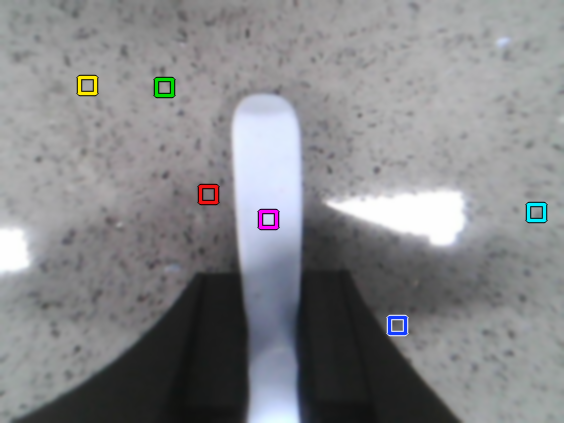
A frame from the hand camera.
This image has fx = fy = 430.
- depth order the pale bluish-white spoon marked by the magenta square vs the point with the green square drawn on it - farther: The point with the green square drawn on it
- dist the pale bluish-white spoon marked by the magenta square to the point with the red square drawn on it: 4.2 cm
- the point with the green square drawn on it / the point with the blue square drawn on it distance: 10.1 cm
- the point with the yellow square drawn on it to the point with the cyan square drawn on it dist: 13.6 cm
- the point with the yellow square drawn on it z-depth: 12.5 cm
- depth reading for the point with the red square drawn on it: 12.9 cm
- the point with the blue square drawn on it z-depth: 13.7 cm
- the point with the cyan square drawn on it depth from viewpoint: 13.0 cm
